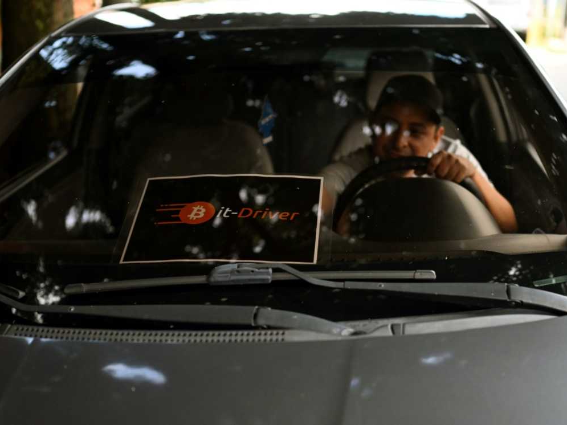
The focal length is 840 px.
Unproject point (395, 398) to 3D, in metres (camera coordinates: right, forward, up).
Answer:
(0.22, 1.65, -0.36)

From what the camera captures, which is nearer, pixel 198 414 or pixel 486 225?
pixel 198 414

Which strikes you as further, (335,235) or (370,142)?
(370,142)

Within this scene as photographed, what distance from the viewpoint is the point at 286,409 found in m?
1.62

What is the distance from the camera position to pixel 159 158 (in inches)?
100

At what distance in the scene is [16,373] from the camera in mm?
1765

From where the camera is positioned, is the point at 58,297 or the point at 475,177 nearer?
the point at 58,297

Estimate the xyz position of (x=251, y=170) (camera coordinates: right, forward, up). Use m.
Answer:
(-0.09, 2.40, 0.12)

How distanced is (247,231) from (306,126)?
680 mm

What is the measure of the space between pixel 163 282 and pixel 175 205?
0.31 m

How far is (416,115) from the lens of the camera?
2648 mm

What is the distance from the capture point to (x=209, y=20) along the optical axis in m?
2.76

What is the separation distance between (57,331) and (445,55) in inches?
57.6

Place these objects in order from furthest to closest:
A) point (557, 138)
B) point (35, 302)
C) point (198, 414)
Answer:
point (557, 138) > point (35, 302) > point (198, 414)

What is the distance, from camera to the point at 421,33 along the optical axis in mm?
2625

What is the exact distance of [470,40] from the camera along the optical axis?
8.50ft

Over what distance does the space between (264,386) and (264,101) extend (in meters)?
1.19

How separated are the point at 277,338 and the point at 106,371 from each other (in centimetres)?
37

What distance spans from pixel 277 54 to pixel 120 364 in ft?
4.11

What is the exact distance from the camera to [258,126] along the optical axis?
2.60 m

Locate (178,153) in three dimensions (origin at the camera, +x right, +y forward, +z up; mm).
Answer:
(-316, 2531, 178)

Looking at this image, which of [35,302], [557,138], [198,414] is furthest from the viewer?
[557,138]

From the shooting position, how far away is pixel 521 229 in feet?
7.46
